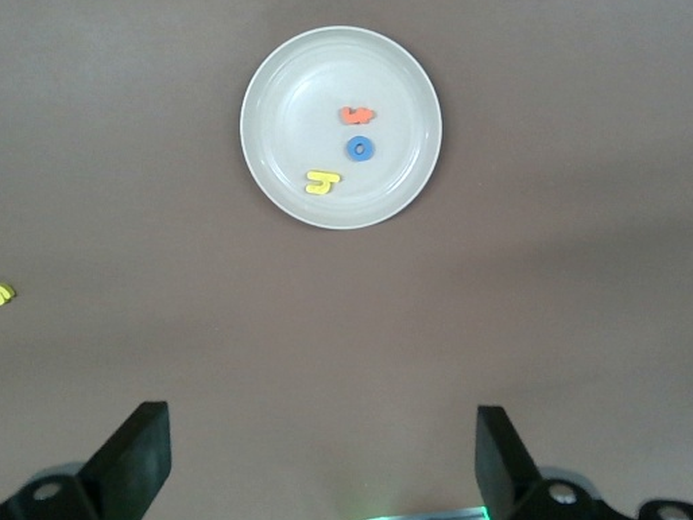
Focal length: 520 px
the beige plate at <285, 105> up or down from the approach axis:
up
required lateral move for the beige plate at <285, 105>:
left
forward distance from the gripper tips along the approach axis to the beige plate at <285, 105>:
380mm
